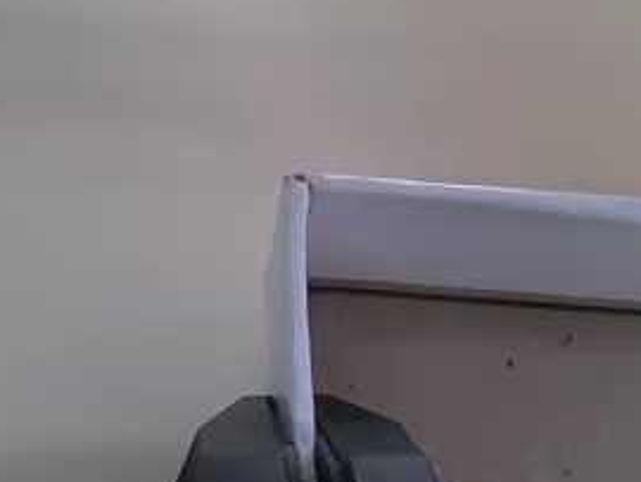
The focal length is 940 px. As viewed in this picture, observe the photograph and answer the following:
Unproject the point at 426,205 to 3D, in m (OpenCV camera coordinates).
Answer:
(0.010, -0.003, 0.095)

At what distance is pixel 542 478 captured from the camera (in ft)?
0.36

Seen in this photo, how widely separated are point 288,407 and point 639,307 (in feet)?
0.18

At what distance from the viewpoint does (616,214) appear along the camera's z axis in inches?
3.96

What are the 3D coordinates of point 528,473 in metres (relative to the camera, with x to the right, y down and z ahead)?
(0.024, 0.027, 0.108)

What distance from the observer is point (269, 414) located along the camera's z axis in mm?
84

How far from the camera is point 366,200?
9.5cm

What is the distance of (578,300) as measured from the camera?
4.57 inches

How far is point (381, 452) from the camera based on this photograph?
7.5 cm

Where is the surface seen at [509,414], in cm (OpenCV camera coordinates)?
(2.2, 2.0, 11.0)

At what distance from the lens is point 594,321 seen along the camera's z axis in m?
0.12

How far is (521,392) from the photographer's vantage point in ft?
0.37

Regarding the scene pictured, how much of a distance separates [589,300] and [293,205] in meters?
0.05

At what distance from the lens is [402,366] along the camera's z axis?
0.357 ft
